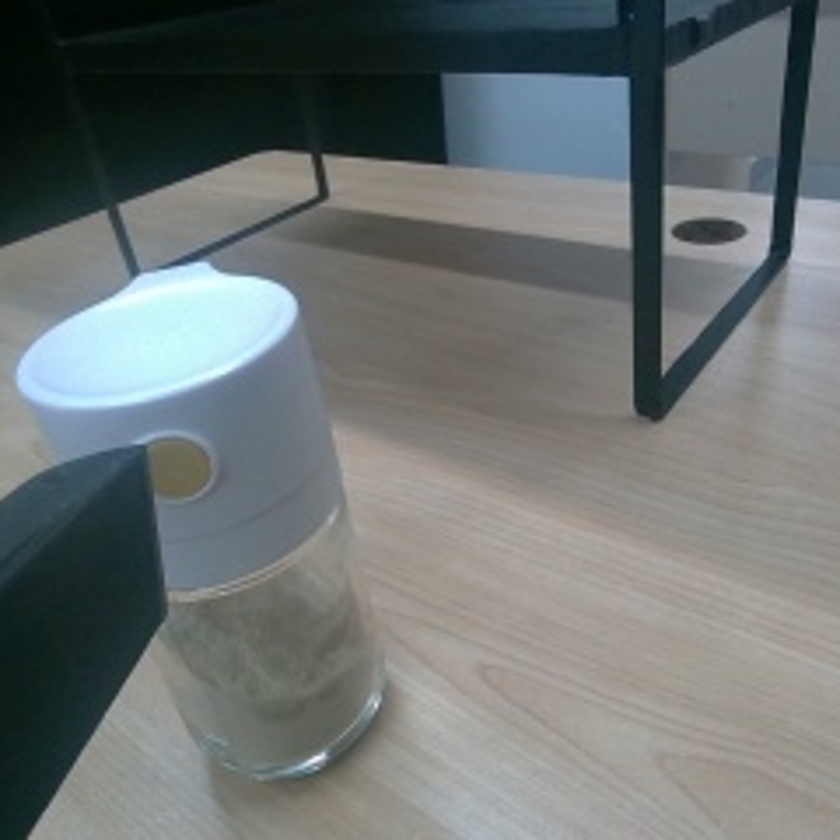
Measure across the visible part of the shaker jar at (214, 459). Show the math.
Physical size ≈ 15.2 cm
Edges: (130, 289), (351, 738)
Size in pixels = sqrt((351 - 130)^2 + (738 - 289)^2) = 500 px
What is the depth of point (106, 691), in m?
0.079
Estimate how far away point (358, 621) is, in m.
0.235
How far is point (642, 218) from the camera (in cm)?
33.0
